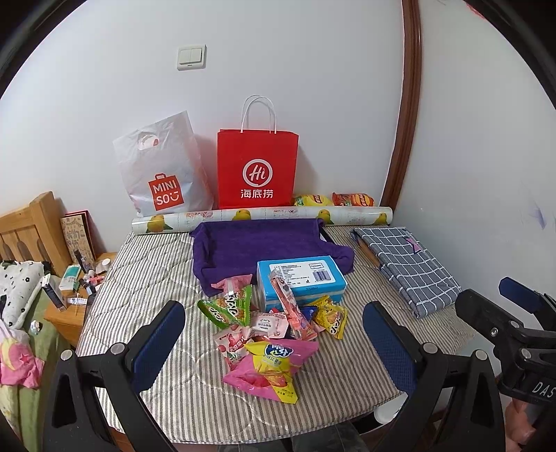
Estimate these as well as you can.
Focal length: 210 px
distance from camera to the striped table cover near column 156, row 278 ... 0.422 m.
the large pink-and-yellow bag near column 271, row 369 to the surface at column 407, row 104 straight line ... 0.946 m.
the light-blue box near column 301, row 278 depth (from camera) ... 0.381 m.
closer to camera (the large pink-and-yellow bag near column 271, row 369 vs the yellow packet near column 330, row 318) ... The large pink-and-yellow bag.
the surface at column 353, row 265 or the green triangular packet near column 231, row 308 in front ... The green triangular packet near column 231, row 308.
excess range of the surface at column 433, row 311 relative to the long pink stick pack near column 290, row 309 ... 0.073 m.
